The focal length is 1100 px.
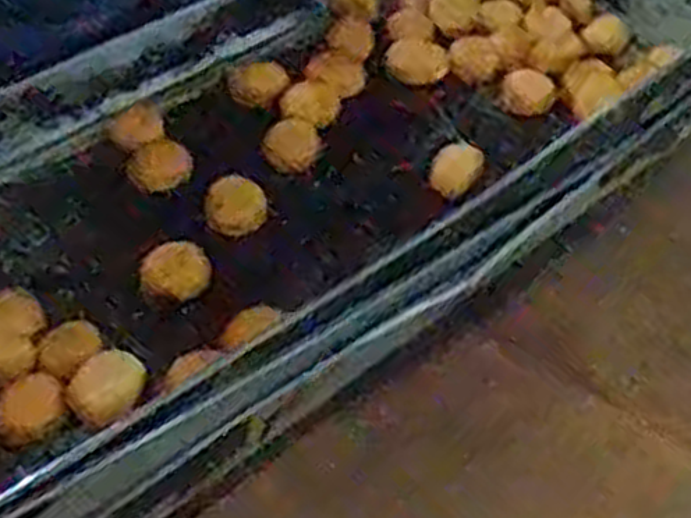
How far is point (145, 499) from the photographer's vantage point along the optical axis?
76.7 centimetres

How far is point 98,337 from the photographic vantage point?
797 millimetres

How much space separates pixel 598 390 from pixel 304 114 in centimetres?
36.1

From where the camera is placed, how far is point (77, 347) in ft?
2.59

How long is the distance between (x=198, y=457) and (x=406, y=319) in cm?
20.4

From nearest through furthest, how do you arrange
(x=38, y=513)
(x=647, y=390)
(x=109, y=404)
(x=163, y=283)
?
(x=38, y=513) < (x=109, y=404) < (x=163, y=283) < (x=647, y=390)

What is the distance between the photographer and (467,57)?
108.2 cm

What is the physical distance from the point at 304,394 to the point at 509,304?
0.878ft

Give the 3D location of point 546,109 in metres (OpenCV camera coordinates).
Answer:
(0.192, -0.144, 1.050)

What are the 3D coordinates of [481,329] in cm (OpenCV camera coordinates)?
(12.1, 6.2, 99.9)

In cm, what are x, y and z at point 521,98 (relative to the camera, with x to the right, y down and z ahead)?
(16.6, -15.3, 103.5)

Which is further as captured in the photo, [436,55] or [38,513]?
[436,55]

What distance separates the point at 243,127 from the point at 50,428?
0.37m

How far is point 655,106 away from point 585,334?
0.22 m

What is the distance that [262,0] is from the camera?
3.511ft

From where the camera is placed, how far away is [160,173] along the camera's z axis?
3.210 feet

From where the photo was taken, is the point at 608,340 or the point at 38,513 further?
the point at 608,340

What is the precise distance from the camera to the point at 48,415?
764mm

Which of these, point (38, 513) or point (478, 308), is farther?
point (478, 308)

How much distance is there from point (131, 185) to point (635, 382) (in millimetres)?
475

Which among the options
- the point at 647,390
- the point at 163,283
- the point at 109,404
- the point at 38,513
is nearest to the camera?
the point at 38,513

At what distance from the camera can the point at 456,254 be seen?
2.934 ft

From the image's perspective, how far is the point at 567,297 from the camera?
40.97 inches
